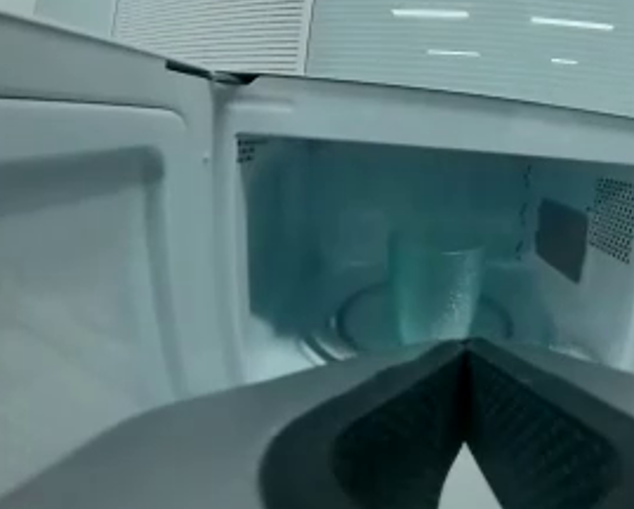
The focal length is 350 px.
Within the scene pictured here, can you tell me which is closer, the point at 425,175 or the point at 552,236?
the point at 552,236

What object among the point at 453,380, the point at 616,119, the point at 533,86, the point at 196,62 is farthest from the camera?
the point at 196,62

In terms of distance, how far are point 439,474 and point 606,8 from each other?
107.5 cm

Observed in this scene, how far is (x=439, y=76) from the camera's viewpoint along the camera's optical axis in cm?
84.5

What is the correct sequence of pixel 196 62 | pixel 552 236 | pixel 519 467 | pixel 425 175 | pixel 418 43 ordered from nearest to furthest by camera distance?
pixel 519 467, pixel 552 236, pixel 425 175, pixel 418 43, pixel 196 62

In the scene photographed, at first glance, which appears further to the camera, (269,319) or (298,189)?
(298,189)

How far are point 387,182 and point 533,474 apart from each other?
1.329 feet

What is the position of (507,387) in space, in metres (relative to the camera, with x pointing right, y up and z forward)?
(0.046, -0.037, 0.083)

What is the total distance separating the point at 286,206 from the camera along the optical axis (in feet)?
1.40

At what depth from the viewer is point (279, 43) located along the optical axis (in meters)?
1.06

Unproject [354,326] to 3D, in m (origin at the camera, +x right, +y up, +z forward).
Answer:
(0.034, -0.069, 0.350)

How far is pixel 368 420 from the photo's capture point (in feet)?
0.25

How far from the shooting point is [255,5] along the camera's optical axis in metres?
1.08

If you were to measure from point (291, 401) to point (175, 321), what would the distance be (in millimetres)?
124

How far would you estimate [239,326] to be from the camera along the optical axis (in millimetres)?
240

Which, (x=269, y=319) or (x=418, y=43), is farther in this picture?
(x=418, y=43)

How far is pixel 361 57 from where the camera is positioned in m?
0.94

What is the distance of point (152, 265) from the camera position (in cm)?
17.3

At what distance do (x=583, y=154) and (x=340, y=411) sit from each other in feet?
0.66

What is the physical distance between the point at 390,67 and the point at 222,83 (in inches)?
34.37

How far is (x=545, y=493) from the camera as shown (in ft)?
0.23

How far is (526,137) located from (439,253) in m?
0.10

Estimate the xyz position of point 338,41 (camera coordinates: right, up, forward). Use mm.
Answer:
(27, 628, 962)
